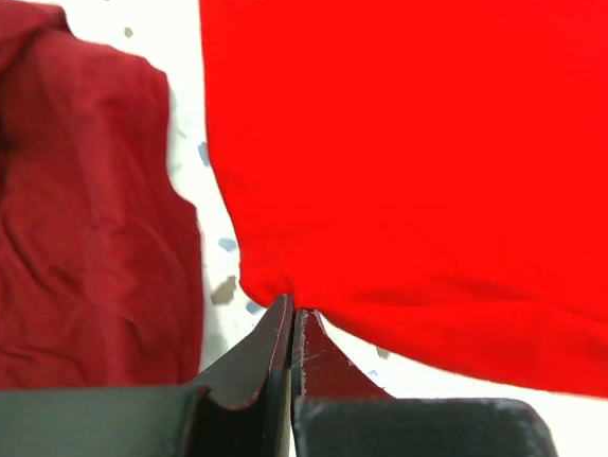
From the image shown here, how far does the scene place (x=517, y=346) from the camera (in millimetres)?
234

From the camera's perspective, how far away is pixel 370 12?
0.896 ft

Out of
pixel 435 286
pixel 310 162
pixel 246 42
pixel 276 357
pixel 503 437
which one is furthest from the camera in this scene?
pixel 246 42

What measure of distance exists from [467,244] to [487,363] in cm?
7.2

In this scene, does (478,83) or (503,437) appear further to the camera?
(478,83)

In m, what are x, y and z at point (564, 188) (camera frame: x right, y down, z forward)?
(0.160, -0.025, 0.247)

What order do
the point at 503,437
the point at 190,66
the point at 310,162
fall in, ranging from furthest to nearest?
1. the point at 190,66
2. the point at 310,162
3. the point at 503,437

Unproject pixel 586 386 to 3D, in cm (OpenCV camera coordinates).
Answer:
(16.9, 9.4, 23.7)

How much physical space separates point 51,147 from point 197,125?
107 millimetres

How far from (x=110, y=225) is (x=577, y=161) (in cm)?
28.1

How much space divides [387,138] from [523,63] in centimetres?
9.8

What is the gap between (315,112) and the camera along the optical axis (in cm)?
27.1

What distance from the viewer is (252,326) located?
30.7cm

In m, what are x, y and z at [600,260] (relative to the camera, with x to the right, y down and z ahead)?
(0.178, 0.019, 0.239)

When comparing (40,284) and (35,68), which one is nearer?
(35,68)

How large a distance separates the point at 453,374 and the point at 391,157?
0.152 metres

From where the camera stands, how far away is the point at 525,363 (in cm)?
23.7

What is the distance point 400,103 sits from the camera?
0.865 feet

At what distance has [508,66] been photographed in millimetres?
258

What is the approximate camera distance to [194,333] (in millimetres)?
278

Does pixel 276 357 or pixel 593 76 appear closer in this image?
pixel 276 357

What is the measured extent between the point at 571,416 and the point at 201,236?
301mm

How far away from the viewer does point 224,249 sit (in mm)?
315
